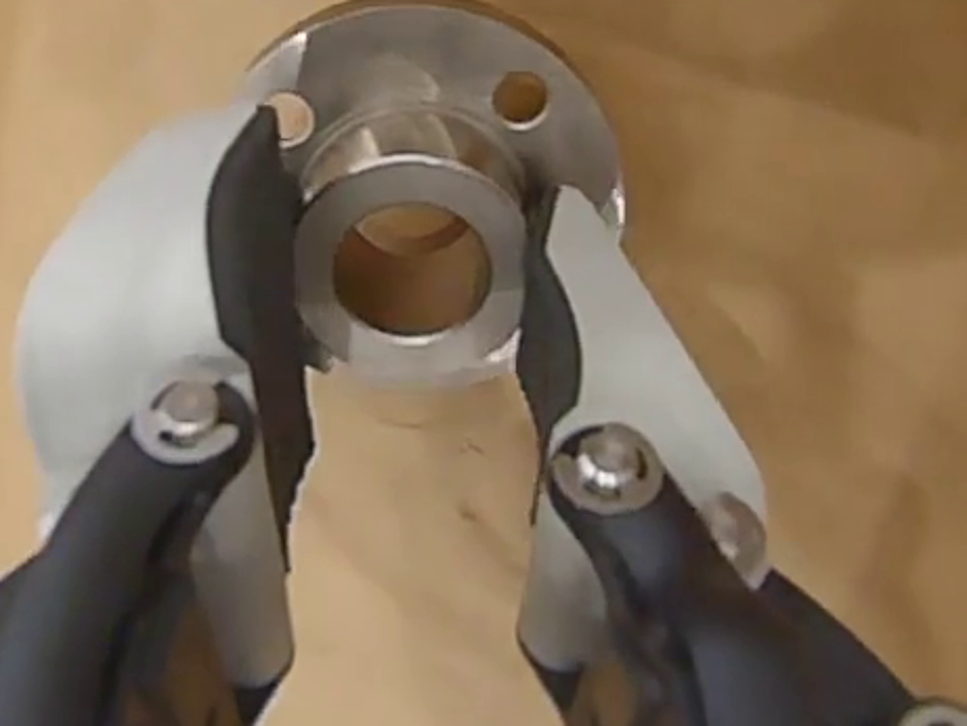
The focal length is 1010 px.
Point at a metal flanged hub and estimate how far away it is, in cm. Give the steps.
Location: (426, 116)
Endpoints: (301, 218), (615, 143)
Apparent size = √((615 − 301)² + (218 − 143)²) = 323 px
Actual size ≈ 4.2 cm
Depth = focal length × actual size / apparent size = 1010 × 4.2 / 323 = 13.1 cm
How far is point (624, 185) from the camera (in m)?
0.13
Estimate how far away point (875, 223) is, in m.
0.12
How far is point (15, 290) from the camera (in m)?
0.18
